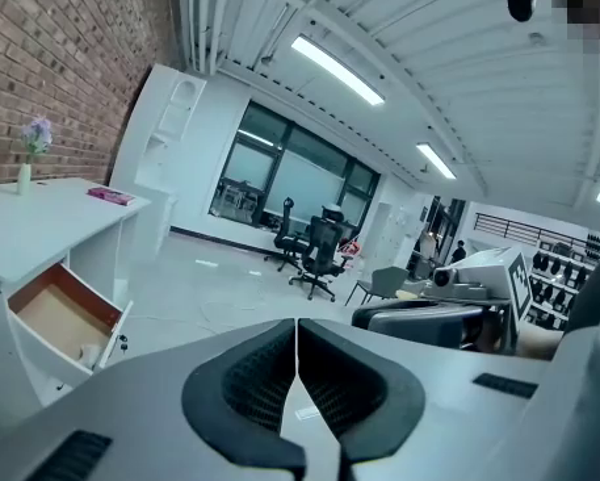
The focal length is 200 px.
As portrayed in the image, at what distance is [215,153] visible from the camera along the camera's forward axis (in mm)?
3066

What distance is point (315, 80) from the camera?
2.59m

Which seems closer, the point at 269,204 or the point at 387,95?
the point at 387,95

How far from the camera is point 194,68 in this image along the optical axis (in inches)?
90.04

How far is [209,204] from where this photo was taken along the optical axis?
3289 mm

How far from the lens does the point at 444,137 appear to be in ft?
7.69

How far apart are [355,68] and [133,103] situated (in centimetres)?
267.0

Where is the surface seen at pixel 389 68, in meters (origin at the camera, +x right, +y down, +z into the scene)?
(0.986, -1.832, 1.598)

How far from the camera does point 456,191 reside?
3871 mm

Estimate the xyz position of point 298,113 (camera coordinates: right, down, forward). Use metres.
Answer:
(-0.016, -2.434, 3.373)

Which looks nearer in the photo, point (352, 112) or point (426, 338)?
point (426, 338)

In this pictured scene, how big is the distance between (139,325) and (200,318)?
48.4cm

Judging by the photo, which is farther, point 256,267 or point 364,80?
point 256,267

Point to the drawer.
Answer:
[66, 317]

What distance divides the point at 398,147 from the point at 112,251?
475.7cm

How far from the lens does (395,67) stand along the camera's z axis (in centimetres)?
162.4

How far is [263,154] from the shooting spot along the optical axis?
3.66 metres

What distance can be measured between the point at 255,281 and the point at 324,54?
9.169 ft
